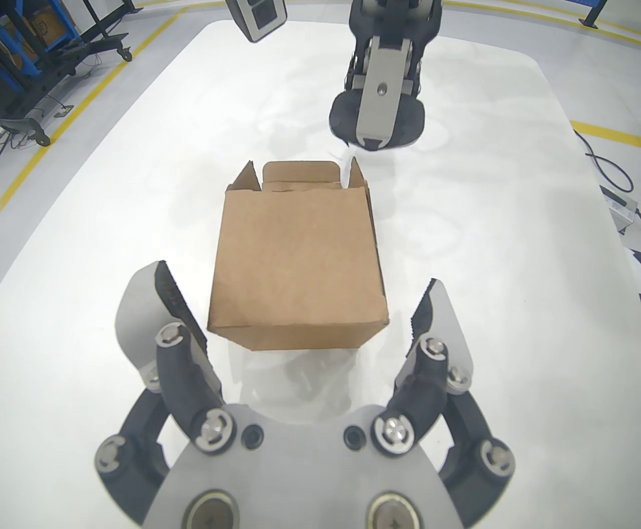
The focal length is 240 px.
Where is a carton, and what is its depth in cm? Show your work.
Position in the image: (300, 255)
Edge pixels: (216, 257), (378, 252)
Size in pixels = √((378 - 216)² + (257 - 252)²) = 162 px
Physical size ≈ 7.8 cm
Distance from the camera = focal length × physical size / size in pixels = 240 × 7.8 / 162 = 11.6 cm
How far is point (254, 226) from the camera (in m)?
0.122
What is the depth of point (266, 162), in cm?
25.8
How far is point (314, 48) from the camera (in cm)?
36.2
